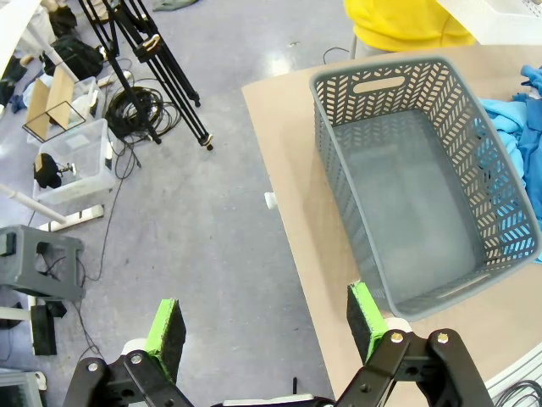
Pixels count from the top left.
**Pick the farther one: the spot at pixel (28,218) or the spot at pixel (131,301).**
The spot at pixel (28,218)

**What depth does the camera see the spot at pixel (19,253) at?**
3.2 feet

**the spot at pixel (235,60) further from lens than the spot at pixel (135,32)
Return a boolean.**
True

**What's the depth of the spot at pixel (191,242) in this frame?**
4.4 feet

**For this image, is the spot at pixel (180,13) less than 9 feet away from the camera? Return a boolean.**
True

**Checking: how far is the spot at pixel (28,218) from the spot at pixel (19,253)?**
2.5 feet

